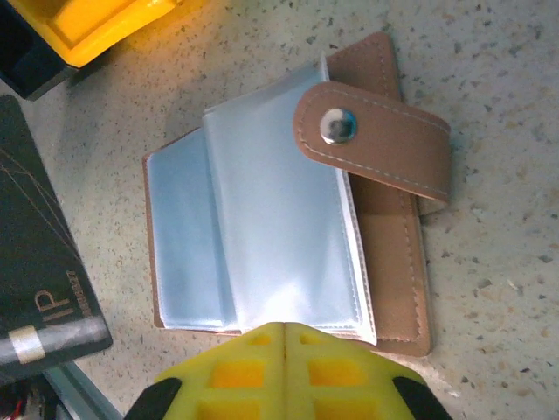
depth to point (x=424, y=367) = 105 mm
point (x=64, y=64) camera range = 230 mm
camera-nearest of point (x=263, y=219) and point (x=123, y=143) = Point (x=263, y=219)
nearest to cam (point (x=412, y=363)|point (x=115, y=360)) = Point (x=412, y=363)
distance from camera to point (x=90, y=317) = 111 mm
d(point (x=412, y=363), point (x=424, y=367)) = 4 mm
